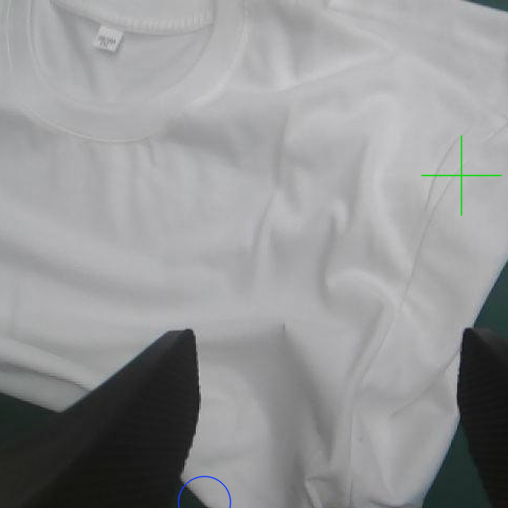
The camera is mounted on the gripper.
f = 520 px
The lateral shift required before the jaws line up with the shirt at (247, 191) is 4.4 centimetres left.
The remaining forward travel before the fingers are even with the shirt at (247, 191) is 19.5 centimetres.
